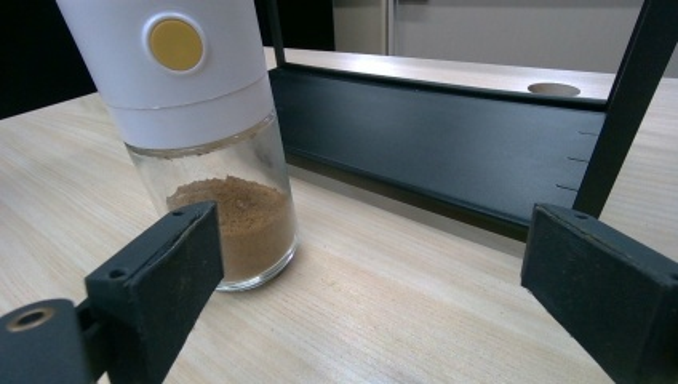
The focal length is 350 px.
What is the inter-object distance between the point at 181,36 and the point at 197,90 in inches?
0.70

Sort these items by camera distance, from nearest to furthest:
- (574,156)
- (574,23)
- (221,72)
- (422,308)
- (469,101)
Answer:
(221,72) → (422,308) → (574,156) → (469,101) → (574,23)

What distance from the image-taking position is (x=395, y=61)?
444mm

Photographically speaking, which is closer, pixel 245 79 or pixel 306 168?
pixel 245 79

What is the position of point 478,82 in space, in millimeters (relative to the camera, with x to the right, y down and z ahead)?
(144, -112, 355)

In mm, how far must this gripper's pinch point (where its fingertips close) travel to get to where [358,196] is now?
119

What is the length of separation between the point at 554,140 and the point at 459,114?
70 mm

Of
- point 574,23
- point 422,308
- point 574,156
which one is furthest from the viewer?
point 574,23

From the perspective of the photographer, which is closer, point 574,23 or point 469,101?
point 469,101

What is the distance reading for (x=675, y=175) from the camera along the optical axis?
8.97 inches

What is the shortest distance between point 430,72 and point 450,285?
293 millimetres

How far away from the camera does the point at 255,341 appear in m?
0.16

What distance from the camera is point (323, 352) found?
14.8 centimetres

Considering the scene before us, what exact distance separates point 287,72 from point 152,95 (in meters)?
0.31

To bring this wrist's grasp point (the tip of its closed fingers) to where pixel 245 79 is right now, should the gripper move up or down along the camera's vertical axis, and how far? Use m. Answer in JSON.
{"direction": "up", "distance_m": 0.049}

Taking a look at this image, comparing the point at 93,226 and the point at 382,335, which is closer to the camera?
the point at 382,335

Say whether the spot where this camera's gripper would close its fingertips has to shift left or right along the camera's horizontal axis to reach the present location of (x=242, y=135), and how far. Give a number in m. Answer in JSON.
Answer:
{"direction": "left", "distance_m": 0.046}

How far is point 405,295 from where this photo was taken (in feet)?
0.55

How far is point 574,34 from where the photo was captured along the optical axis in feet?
3.75

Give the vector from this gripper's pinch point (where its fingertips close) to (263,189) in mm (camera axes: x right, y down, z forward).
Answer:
(-42, -8, 39)

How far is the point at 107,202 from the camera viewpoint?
0.848ft

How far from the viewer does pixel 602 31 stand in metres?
1.09

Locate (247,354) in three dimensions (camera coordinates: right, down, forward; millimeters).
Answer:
(-40, 71, 152)

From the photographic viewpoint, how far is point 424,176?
220 millimetres

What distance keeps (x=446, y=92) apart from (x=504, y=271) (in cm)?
18.6

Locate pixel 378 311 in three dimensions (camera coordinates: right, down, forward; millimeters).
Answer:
(18, 55, 161)
